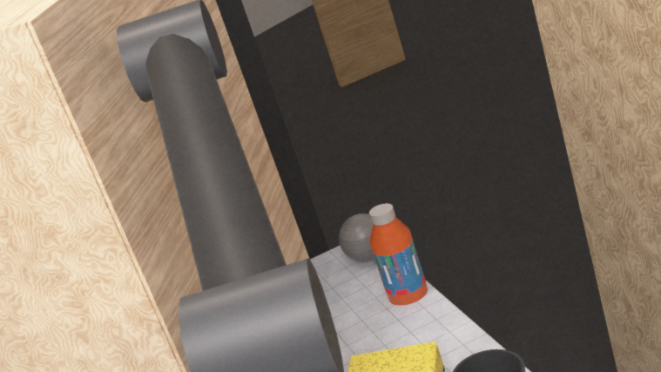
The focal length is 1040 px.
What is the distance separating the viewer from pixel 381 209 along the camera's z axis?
50.30 inches

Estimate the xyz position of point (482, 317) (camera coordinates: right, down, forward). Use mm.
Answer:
(345, 299, 2365)

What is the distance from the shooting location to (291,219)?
1.310 meters

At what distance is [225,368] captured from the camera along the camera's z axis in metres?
0.564

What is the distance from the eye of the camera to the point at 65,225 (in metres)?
0.891

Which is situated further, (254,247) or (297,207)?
(297,207)

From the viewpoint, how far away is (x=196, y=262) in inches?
25.77

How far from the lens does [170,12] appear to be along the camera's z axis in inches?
35.15

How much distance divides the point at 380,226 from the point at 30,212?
0.497 m

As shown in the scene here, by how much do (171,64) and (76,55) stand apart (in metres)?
0.091

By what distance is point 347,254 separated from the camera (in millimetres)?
1415

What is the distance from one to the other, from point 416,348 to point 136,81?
1.490ft

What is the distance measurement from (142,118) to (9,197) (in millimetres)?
145

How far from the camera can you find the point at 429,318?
1.261 m

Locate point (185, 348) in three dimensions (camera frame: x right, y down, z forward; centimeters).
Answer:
(-7.9, 8.8, 56.6)

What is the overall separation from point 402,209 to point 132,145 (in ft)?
6.787

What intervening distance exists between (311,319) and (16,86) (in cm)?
39.7

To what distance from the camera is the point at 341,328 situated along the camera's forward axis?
130.0cm

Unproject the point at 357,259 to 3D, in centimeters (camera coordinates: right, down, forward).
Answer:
(3.7, 9.9, 141.0)
